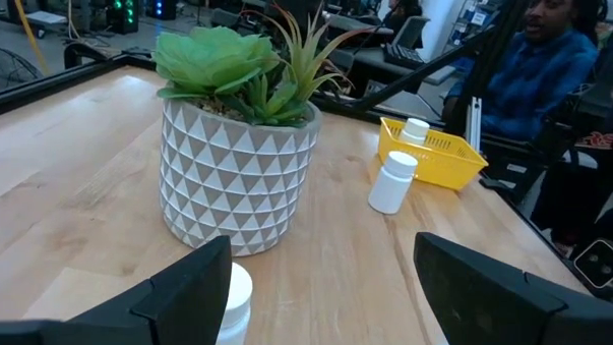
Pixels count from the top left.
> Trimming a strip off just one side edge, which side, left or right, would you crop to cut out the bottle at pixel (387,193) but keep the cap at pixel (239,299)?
right
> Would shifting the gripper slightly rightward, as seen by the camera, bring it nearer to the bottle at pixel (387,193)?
yes
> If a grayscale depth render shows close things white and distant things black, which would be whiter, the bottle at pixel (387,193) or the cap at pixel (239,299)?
the cap
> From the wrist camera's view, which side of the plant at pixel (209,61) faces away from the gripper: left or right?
left
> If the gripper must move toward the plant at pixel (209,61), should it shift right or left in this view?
left
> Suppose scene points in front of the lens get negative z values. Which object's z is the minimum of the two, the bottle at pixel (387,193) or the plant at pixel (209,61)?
the bottle
